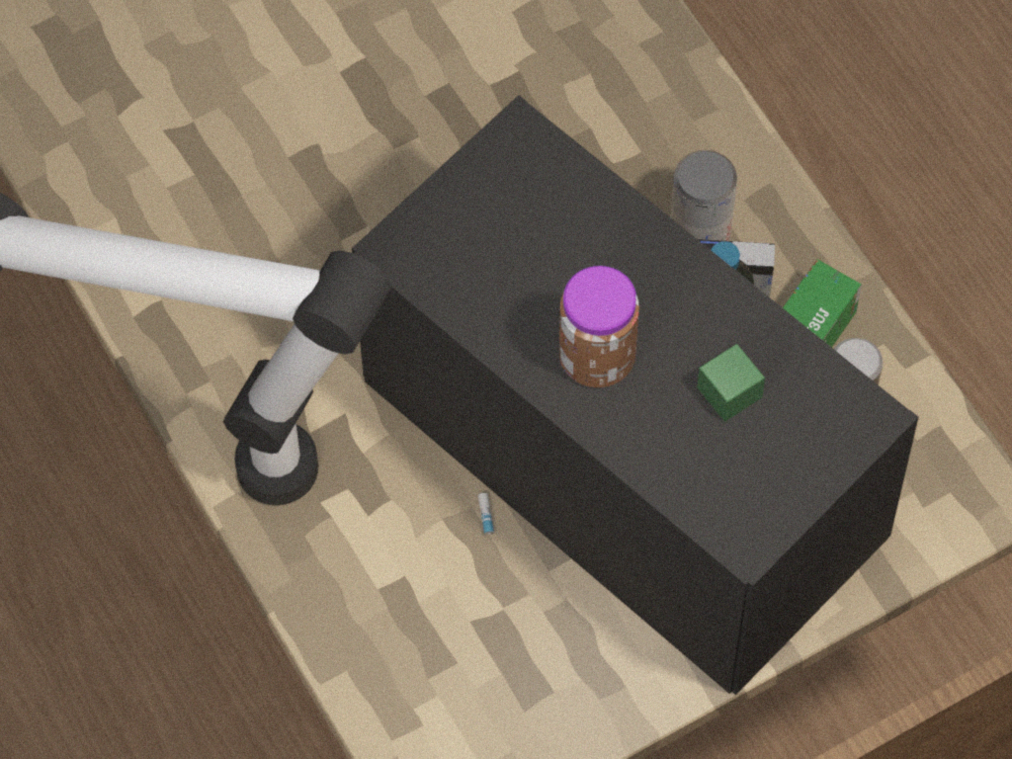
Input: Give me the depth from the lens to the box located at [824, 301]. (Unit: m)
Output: approximately 3.64 m
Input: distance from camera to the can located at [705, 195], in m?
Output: approximately 3.63 m
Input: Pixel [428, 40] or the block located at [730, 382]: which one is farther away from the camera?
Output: pixel [428, 40]
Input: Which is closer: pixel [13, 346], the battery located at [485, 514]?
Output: the battery located at [485, 514]
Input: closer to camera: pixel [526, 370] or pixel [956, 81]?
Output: pixel [526, 370]
